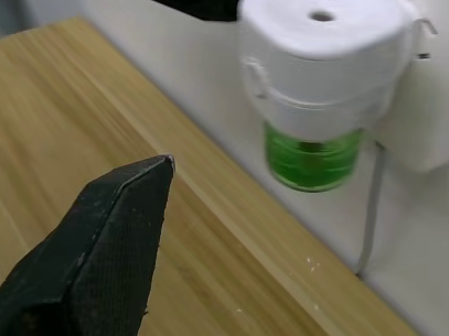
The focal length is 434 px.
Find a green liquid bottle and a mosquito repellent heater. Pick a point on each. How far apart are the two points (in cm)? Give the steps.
Green liquid bottle: pixel (314, 154), depth ≈ 18.3 cm
Mosquito repellent heater: pixel (324, 42), depth ≈ 14.7 cm
Difference across the image ≈ 4.1 cm
Depth difference = 18.3 - 14.7 = 3.6 cm
Straight-line distance = √(difference across the image² + depth difference²) = √(4.1² + 3.6²) = 5.5 cm
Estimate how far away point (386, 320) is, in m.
0.341
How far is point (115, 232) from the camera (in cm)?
7.0
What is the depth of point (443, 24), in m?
0.181
